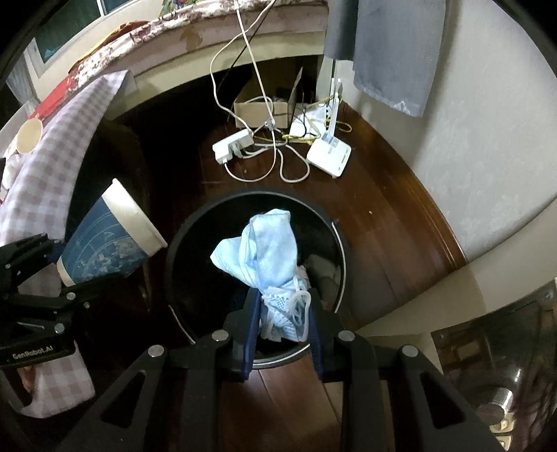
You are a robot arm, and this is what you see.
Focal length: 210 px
**Of the surface at column 412, row 174 and the surface at column 444, row 340, which is a longer way from the camera? Tell me briefly.**
The surface at column 412, row 174, I'd say.

**How much distance lies between the surface at column 442, row 269 and the surface at column 412, row 174, point to point? Tell me briefly.**
approx 0.282 meters

**Compare the depth of the surface at column 256, row 206 and the surface at column 286, row 354. Which is farther? Tell me briefly.**
The surface at column 256, row 206, by depth.

**Using depth, how far is the surface at column 248, row 353 from the surface at column 256, row 206? Answer in a sentence.**
I'd say 0.267 meters.

**Depth estimate for the surface at column 248, row 353, please. Tell me briefly.**
Close to 0.071 meters.

